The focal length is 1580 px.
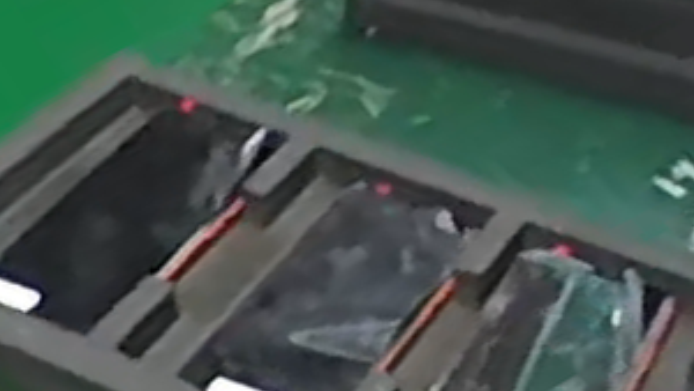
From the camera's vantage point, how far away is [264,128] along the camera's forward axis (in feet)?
2.715

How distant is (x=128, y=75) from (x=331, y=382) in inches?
10.21

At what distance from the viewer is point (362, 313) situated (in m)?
0.725

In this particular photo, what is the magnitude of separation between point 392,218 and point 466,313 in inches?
3.03

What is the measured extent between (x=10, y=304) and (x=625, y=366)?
0.281 metres

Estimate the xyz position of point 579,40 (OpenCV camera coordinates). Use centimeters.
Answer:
(13.3, -8.8, 90.6)

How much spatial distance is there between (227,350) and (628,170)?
270 mm

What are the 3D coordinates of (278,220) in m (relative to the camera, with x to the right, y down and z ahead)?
(-0.034, 0.013, 0.780)

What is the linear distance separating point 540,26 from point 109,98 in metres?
0.249

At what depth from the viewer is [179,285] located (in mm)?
740

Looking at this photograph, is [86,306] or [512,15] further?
[512,15]

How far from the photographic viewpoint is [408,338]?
704 millimetres

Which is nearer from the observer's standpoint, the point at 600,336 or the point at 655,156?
the point at 600,336

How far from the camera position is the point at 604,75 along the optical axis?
2.957 ft

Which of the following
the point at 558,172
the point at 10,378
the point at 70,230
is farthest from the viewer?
the point at 558,172

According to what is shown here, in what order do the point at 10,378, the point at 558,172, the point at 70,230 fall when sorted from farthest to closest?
1. the point at 558,172
2. the point at 70,230
3. the point at 10,378

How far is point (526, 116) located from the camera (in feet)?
2.938

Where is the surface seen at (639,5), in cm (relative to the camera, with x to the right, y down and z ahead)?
(16.3, -10.5, 88.5)

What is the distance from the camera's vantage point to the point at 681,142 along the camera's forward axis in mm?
871

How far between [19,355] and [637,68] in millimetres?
397

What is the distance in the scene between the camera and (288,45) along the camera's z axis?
94.9cm

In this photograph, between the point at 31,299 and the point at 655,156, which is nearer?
the point at 31,299

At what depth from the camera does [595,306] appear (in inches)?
29.03
